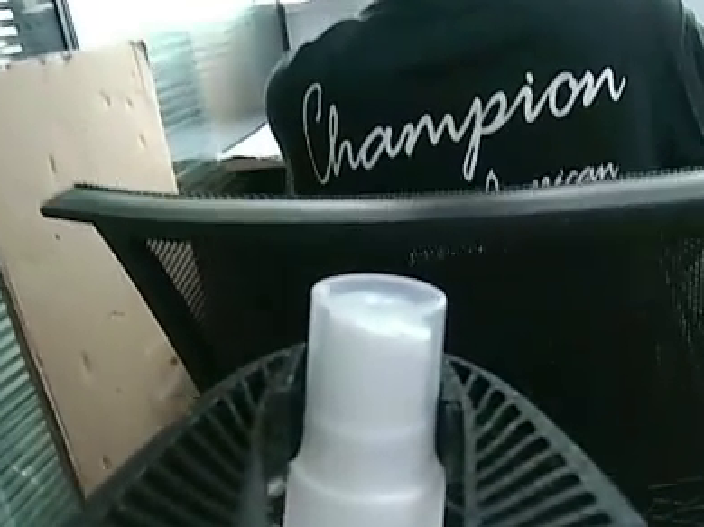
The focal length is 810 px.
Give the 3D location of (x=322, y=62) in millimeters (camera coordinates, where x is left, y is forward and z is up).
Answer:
(25, 715, 175)

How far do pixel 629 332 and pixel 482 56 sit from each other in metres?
0.279

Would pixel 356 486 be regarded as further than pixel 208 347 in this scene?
No

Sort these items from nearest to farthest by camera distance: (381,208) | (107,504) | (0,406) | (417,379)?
(107,504)
(417,379)
(381,208)
(0,406)

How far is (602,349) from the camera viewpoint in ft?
1.625

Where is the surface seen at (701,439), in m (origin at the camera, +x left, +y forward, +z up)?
(-0.237, 0.538, -0.120)

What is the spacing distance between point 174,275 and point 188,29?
3.876 ft

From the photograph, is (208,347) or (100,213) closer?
(100,213)

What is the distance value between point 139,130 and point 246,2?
632 millimetres

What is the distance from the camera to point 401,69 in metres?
0.678

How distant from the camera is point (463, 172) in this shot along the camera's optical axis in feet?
2.220

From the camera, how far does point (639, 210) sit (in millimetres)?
384

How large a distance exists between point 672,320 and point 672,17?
305 mm

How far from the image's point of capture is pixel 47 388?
1.123 meters

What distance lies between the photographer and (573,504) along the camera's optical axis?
9.9cm

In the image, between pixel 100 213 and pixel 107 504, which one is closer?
pixel 107 504

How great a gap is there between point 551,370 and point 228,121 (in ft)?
4.433

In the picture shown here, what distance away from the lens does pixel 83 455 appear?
1181mm

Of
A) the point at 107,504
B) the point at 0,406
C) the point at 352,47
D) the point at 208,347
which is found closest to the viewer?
the point at 107,504

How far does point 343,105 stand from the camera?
70.2 centimetres

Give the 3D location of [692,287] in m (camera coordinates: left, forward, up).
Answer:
(-0.201, 0.469, -0.014)

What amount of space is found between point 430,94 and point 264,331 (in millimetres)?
263

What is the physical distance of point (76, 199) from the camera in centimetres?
46.2
